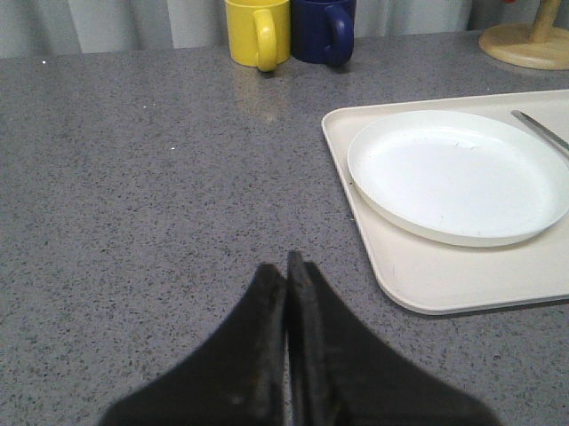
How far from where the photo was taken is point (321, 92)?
1.762 feet

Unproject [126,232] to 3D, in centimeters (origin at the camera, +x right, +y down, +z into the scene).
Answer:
(-12.7, 3.1, 35.1)

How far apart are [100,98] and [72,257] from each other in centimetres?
26.9

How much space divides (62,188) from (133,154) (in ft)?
0.24

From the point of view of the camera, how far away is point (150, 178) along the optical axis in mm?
406

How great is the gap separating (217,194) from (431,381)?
1.087 ft

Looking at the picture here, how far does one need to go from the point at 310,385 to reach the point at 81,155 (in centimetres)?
42.2

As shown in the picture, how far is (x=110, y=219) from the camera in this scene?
36.3cm

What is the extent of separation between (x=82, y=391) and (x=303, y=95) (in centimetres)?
39.2

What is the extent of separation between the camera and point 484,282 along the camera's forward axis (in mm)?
305

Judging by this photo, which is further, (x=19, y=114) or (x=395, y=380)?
(x=19, y=114)

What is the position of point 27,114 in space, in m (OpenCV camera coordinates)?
(-0.298, -0.092, 0.508)

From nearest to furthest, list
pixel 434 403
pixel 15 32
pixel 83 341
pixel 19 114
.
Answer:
pixel 434 403 → pixel 83 341 → pixel 19 114 → pixel 15 32

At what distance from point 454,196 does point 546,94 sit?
9.33 inches

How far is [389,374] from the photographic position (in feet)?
0.22

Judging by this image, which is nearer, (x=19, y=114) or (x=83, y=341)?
(x=83, y=341)

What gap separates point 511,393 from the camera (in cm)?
24.6

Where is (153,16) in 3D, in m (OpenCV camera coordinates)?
(-0.192, -0.258, 0.639)

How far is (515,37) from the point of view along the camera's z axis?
633 millimetres

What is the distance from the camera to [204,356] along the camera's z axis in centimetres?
7.4

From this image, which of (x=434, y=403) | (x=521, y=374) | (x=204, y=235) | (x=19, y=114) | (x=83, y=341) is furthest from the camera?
(x=19, y=114)

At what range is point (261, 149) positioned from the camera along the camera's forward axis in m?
0.44

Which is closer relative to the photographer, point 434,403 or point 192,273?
point 434,403
